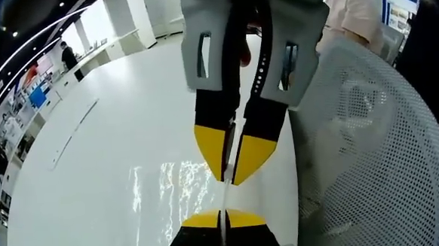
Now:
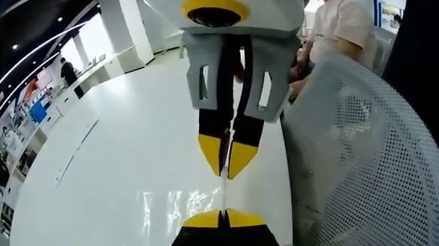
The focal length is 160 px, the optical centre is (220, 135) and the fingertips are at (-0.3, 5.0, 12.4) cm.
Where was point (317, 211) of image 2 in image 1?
[317, 202]
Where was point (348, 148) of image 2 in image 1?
[350, 143]
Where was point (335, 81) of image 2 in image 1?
[339, 73]
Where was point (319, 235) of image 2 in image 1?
[318, 228]
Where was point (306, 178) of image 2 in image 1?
[309, 169]
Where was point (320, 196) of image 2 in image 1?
[320, 187]
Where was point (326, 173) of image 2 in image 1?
[329, 164]
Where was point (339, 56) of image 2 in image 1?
[350, 43]
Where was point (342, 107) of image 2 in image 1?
[345, 99]
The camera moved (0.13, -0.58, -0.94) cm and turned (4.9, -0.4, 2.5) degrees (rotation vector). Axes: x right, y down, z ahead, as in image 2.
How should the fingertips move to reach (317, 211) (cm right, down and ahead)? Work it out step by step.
Same point in image 1: (317, 202)
Lens distortion: too large to triangulate
Depth ≈ 15.4 cm
Right of the camera ≈ 11.9 cm
Down from the camera ≈ 9.3 cm
Offset = (right, down, depth) − fingertips = (11.9, 9.3, 15.4) − (-0.3, 5.0, 12.4) = (12.2, 4.3, 3.0) cm
Between the fingers? no
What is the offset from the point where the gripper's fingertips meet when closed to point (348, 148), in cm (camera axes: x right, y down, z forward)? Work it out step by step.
Same point in image 1: (350, 143)
Lens distortion: too large to triangulate
Depth ≈ 13.5 cm
Right of the camera ≈ 14.3 cm
Down from the camera ≈ 1.4 cm
Offset = (right, down, depth) − fingertips = (14.3, 1.4, 13.5) − (-0.3, 5.0, 12.4) = (14.6, -3.6, 1.1) cm
Between the fingers? no
